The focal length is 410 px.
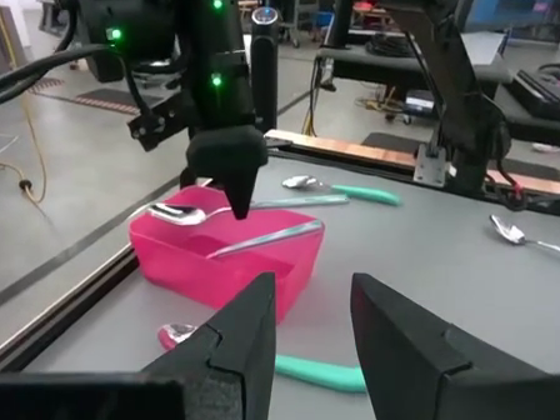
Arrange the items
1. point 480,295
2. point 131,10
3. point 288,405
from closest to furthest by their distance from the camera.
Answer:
1. point 131,10
2. point 288,405
3. point 480,295

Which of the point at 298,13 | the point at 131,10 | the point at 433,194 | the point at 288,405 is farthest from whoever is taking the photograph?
the point at 298,13

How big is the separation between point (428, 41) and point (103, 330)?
489 millimetres

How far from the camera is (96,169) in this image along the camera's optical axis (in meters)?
2.751

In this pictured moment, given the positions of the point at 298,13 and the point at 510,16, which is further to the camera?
the point at 298,13

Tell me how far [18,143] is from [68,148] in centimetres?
40.5

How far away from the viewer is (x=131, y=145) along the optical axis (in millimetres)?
3128

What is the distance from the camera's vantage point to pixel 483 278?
1.609ft

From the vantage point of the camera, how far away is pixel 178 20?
0.322 m

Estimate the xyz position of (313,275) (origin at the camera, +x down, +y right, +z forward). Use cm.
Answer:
(7.8, 3.9, 47.7)

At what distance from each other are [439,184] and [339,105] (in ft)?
11.511

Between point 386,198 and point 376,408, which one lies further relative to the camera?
point 386,198

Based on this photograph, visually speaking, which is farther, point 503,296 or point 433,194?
point 433,194

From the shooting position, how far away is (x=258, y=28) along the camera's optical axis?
1.890 metres

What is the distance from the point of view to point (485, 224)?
23.76 inches

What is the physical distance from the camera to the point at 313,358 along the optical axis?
0.371m

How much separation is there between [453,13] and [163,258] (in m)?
0.421

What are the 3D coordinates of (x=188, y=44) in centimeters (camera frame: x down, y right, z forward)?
(-13.5, -7.5, 33.3)

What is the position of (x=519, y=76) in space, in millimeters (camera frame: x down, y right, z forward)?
(-374, 673, 1139)

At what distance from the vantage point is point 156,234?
18.44 inches

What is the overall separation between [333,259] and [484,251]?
210mm

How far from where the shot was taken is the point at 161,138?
0.352m

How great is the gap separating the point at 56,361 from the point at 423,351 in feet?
1.225
